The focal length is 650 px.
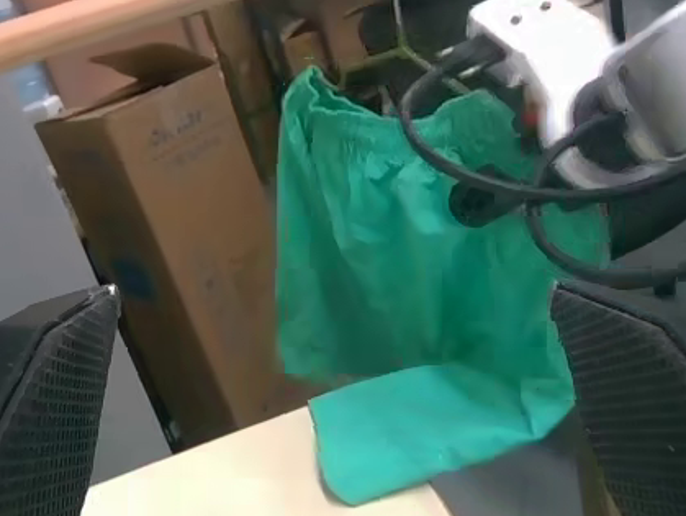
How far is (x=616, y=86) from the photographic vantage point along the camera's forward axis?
26.4cm

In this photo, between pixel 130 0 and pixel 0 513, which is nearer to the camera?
pixel 0 513

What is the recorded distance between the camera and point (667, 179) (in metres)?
0.27

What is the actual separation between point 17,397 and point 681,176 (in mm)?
266

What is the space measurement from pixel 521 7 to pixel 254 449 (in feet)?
1.03

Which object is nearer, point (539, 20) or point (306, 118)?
point (539, 20)

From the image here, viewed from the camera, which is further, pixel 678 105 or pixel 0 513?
pixel 678 105

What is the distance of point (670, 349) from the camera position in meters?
0.08

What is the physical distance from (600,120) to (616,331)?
0.20 m

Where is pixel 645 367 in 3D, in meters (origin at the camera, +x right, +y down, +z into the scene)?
(0.037, 0.013, 0.082)

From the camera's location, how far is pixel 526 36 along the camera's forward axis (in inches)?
12.09

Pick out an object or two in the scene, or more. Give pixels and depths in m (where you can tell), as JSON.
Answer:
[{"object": "wooden rail", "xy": [138, 5], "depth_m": 0.393}, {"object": "wire hanger", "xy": [398, 7]}]

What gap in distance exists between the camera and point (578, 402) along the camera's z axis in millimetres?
106

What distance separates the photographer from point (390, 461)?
0.38 metres

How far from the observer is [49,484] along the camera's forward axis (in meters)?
0.07

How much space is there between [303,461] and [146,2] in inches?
12.15

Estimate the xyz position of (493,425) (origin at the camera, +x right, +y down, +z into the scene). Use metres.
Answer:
(0.088, 0.098, 0.390)

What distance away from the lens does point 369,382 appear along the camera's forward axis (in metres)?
0.43
